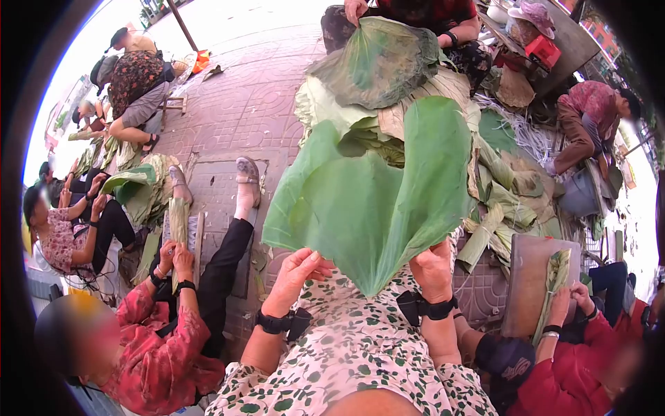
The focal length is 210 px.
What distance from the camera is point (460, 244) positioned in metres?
0.797

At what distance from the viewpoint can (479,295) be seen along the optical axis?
0.796 m

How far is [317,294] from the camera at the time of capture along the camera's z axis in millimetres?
436

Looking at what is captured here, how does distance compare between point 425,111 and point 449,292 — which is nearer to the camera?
point 425,111

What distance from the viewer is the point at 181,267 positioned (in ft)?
1.741

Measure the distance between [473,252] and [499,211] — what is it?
9.63 inches

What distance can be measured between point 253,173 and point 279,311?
62.4cm

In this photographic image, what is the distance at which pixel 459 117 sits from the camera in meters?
0.241

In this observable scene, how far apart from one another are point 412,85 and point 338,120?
21.6 cm

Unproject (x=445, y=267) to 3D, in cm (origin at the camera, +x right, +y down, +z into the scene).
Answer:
(13.8, 7.0, 27.6)

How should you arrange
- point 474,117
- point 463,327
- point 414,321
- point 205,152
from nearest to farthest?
point 414,321
point 463,327
point 474,117
point 205,152

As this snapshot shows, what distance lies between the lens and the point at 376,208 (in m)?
0.380

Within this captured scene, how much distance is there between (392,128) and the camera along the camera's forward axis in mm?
483

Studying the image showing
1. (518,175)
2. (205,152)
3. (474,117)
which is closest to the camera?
(474,117)

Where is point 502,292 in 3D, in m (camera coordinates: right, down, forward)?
(0.762, 0.371, 0.805)

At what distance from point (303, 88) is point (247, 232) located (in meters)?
0.572

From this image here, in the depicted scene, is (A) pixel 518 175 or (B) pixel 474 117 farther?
(A) pixel 518 175

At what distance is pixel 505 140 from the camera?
1023mm

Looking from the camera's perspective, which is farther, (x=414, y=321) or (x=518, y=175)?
(x=518, y=175)

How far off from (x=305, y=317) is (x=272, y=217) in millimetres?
215

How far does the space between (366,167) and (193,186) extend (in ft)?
3.302

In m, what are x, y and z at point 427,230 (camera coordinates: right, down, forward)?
(0.102, 0.016, 0.263)

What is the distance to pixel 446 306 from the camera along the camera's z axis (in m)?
0.306
